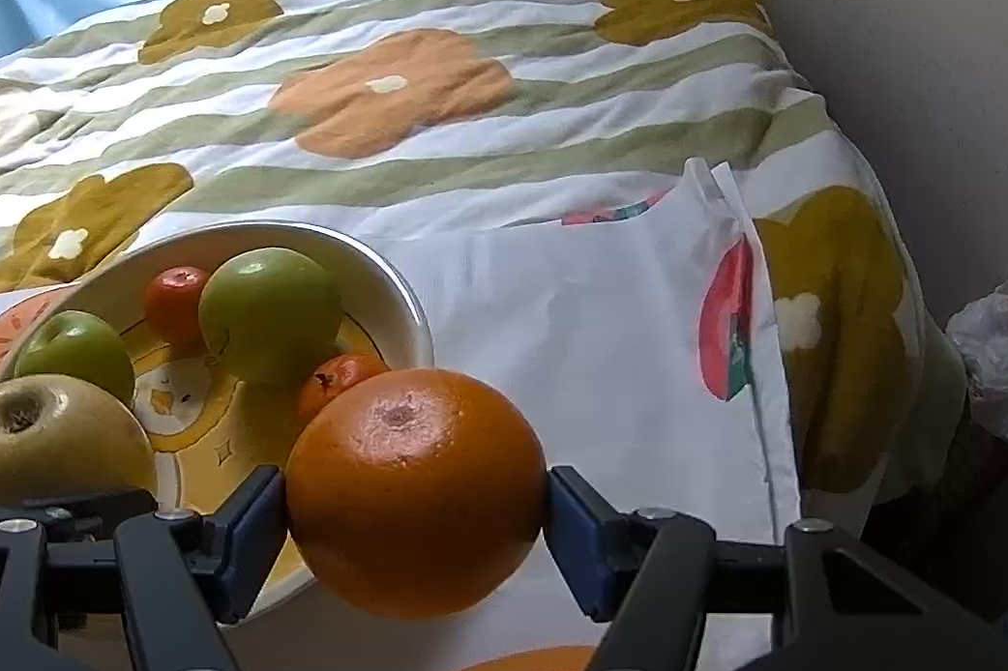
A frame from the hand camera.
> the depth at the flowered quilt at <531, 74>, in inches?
31.1 inches.
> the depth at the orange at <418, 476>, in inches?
4.7 inches.
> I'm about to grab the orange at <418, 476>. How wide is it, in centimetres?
4.6 centimetres.
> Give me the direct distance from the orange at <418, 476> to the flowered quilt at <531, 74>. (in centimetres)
74.7 centimetres.
